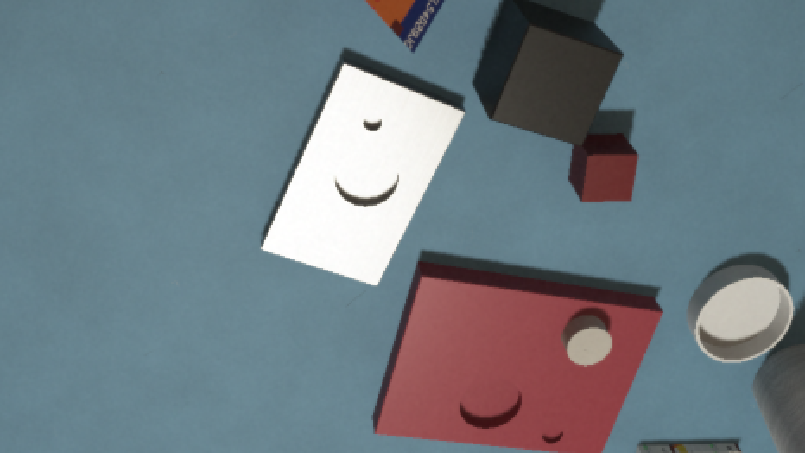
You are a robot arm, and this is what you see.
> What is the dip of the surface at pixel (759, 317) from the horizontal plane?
0 deg
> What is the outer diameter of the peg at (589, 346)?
1 inch
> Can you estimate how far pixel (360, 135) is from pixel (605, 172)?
5 inches
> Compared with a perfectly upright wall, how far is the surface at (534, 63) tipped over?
90 deg
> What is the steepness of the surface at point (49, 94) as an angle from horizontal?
0 deg
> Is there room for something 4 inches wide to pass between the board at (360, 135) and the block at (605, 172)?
No
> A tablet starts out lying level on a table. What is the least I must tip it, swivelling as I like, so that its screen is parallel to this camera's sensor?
30 deg
